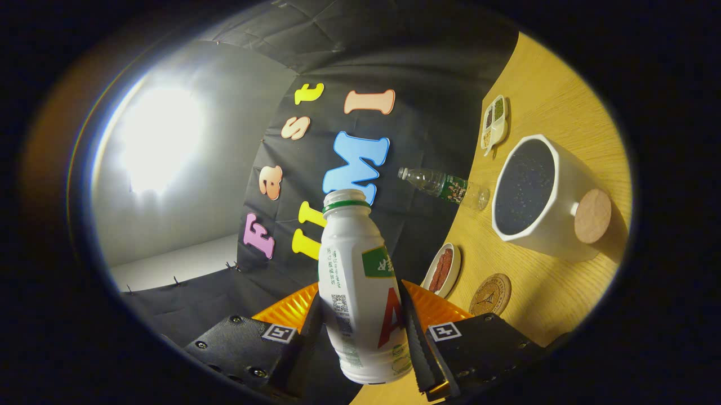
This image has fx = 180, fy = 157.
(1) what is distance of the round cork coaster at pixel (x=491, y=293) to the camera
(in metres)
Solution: About 0.16m.
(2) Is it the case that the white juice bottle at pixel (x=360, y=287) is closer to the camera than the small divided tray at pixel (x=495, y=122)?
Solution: yes
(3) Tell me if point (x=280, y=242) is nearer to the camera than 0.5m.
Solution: no
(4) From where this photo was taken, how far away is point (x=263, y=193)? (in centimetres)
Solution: 101cm.
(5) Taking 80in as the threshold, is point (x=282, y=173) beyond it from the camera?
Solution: no
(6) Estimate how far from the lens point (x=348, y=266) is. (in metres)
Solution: Point (x=348, y=266) sits about 0.10m away.
